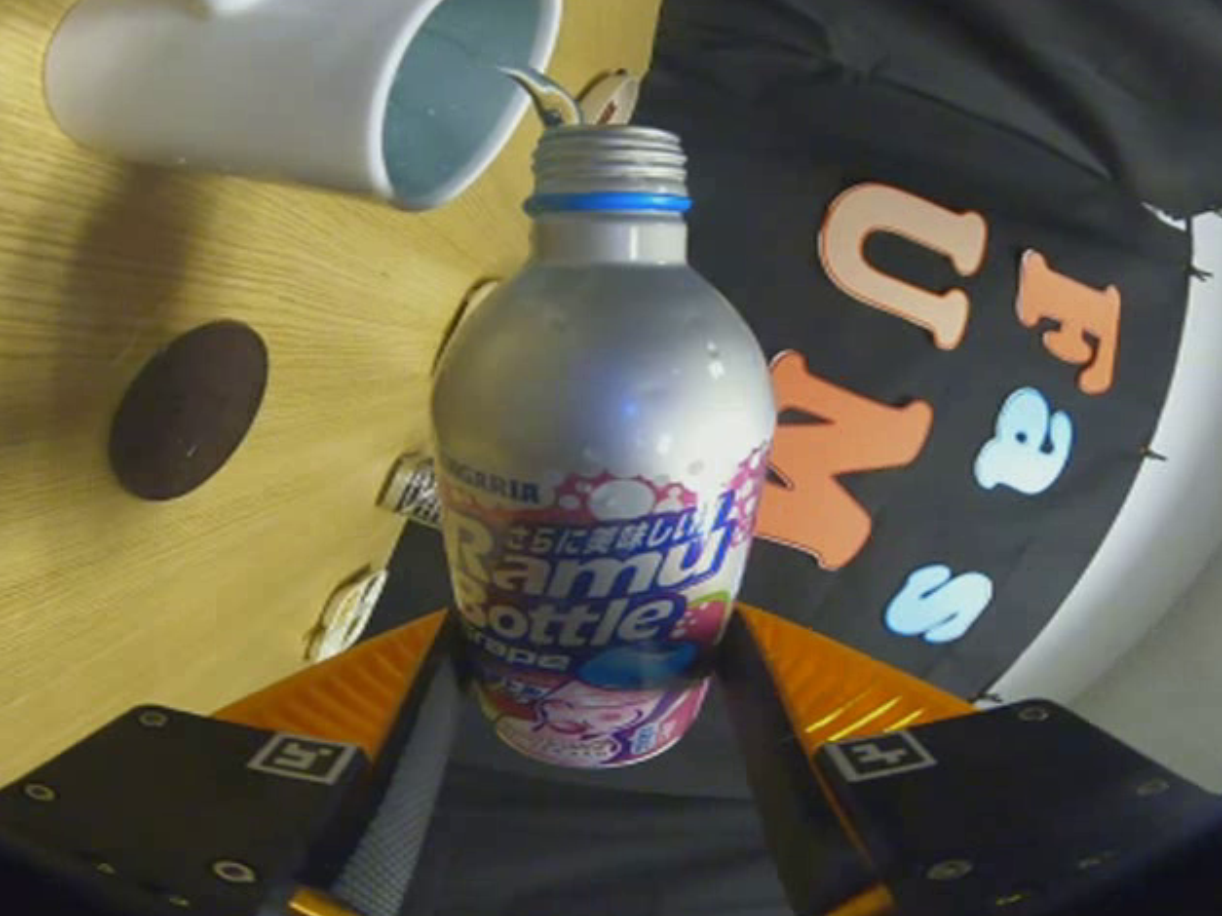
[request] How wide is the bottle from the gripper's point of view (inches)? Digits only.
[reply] 2.2
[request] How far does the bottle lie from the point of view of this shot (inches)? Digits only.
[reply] 3.6
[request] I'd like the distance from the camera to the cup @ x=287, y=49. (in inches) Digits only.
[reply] 3.6
